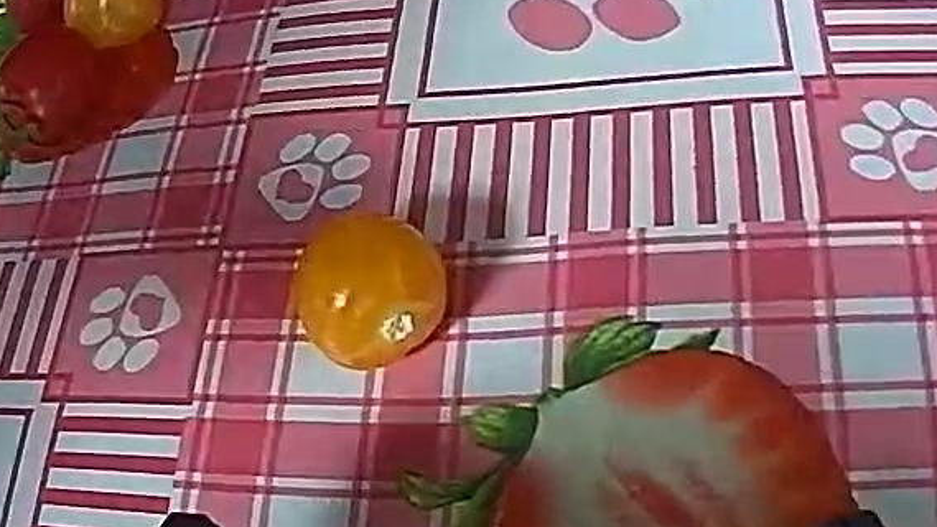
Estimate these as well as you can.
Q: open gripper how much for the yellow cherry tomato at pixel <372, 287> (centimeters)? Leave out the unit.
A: 2.2
